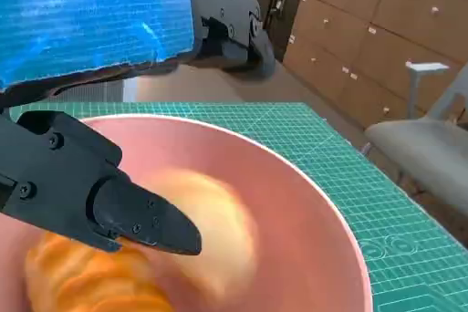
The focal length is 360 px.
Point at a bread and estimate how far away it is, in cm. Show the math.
Location: (87, 290)
Edge pixels: (26, 284), (154, 284)
Span in the image = 154 − 26 = 128 px
Physical span ≈ 6.4 cm
Depth = focal length × physical span ÷ span in the image = 360 × 6.4 ÷ 128 = 18.0 cm
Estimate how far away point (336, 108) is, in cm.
199.4
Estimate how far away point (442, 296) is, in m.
0.269
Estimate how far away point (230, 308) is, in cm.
21.0
